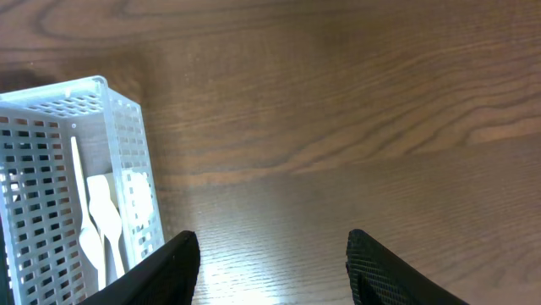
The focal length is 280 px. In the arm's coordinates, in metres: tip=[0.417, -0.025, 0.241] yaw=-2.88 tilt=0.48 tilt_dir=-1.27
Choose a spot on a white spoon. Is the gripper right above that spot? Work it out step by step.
White spoon: at (104, 212)
Where the gripper would land: (272, 188)
Error right in the picture: about -0.208 m
Error up in the picture: about -0.029 m
Picture right, in the arm's axes = (cos(yaw), sin(yaw)) = (cos(-2.88), sin(-2.88)) = (-0.966, -0.259)
Picture up, in the arm's axes = (-sin(yaw), cos(yaw)) = (0.259, -0.966)
Move = error right * picture right + error up * picture up = -0.208 * (-0.966, -0.259) + (-0.029) * (0.259, -0.966) = (0.193, 0.082) m
Target = tip + move = (0.417, -0.025) + (0.193, 0.082) = (0.610, 0.057) m
Distance to move = sqrt(0.193^2 + 0.082^2) = 0.210 m
Lined up (within 0.02 m)? 0.210 >= 0.02, so no
